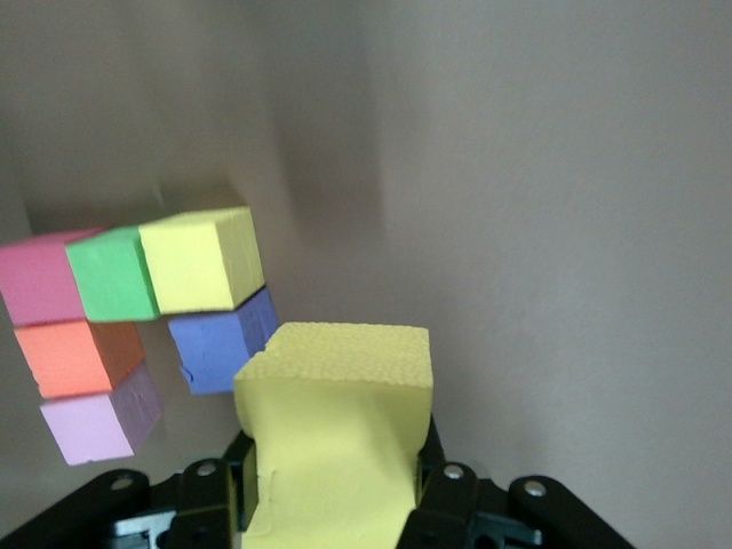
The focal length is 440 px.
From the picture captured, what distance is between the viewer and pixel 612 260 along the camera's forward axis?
318 mm

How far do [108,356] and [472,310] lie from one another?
0.964 feet

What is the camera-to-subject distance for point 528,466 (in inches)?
15.11

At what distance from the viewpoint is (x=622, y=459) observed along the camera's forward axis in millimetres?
367

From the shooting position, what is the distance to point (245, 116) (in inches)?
12.86

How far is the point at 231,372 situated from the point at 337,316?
94 millimetres

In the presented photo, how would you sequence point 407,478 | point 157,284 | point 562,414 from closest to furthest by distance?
point 407,478
point 157,284
point 562,414

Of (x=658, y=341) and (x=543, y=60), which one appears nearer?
(x=543, y=60)

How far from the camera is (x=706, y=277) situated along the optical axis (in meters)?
0.31

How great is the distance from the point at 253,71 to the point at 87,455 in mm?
338

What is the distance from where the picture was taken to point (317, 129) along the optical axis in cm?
32.2

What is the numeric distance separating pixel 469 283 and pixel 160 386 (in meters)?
0.30

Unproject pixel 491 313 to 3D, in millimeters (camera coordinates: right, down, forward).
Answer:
(95, 27, 346)

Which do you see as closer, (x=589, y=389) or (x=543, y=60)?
(x=543, y=60)

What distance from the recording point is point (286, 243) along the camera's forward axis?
35.3 centimetres

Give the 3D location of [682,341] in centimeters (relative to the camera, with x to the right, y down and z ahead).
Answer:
(23.4, 4.6, 32.9)

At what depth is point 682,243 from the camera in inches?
12.09

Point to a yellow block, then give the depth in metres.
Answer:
[334, 435], 0.128 metres
